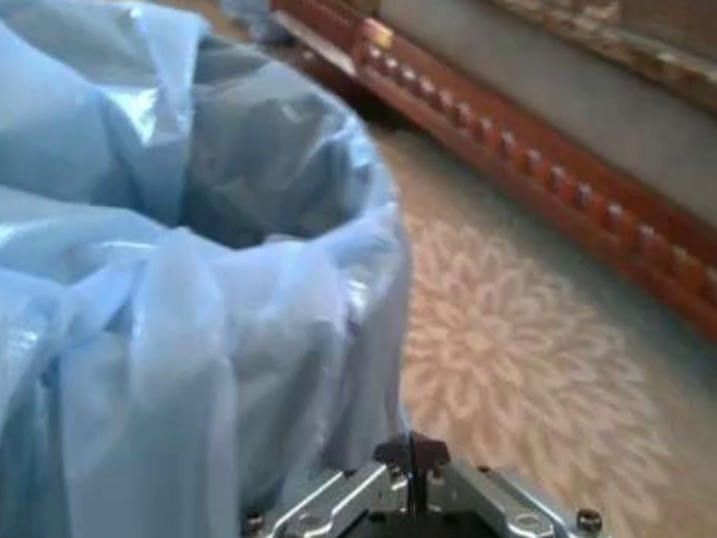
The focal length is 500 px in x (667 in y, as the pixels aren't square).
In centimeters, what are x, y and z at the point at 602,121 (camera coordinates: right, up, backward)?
(29.4, 13.4, -59.6)

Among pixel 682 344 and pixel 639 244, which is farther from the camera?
pixel 682 344

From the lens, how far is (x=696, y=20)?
0.443 meters

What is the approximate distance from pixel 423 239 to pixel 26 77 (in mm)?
572

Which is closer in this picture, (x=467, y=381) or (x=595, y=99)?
(x=467, y=381)

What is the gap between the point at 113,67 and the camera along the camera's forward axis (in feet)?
0.755

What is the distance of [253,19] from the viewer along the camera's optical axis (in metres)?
1.150

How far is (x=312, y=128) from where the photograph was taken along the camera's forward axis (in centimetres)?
23.5

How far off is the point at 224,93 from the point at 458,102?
0.544m

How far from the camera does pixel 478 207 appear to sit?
2.727ft

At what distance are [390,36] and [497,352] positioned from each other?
16.67 inches

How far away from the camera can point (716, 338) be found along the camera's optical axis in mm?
533

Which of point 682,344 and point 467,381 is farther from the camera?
point 682,344

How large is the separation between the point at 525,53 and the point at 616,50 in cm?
15.0

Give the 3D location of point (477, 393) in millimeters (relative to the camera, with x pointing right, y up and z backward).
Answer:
(127, -100, -529)

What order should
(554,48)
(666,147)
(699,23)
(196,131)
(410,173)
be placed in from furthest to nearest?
(410,173) → (554,48) → (666,147) → (699,23) → (196,131)

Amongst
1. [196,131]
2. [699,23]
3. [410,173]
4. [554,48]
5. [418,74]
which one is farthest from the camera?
[410,173]

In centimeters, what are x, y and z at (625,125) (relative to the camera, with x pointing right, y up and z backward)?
(31.3, 12.6, -57.8)

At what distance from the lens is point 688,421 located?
56.6 cm

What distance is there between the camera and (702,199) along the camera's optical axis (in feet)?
1.758

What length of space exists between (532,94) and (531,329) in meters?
0.231

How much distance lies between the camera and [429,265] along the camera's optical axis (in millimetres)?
682

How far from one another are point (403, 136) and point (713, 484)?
0.658m
